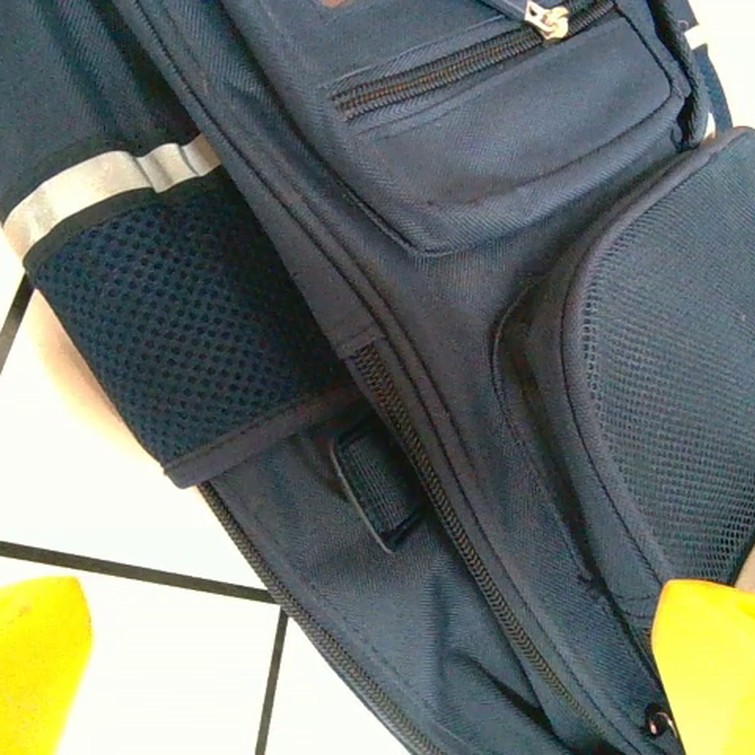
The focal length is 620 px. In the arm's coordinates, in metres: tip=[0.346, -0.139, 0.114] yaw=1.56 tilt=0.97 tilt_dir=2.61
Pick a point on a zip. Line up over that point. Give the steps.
Zip: pixel (496, 54)
Going straight down, the gripper lands at: (152, 603)
Error right in the picture ≈ 0.055 m
Error up in the picture ≈ 0.156 m
Picture right, in the arm's axes = (cos(yaw), sin(yaw)) = (cos(1.56), sin(1.56)) = (0.011, 1.000)
Picture up, in the arm's axes = (-sin(yaw), cos(yaw)) = (-1.000, 0.011)
Move = error right * picture right + error up * picture up = 0.055 * (0.011, 1.000) + 0.156 * (-1.000, 0.011) = (-0.155, 0.057) m
New position = tip + move = (0.346, -0.139) + (-0.155, 0.057) = (0.191, -0.082) m
Distance to move = sqrt((-0.155)^2 + 0.057^2) = 0.165 m
Lined up to begin with (within 0.02 m)? 0.165 >= 0.02, so no
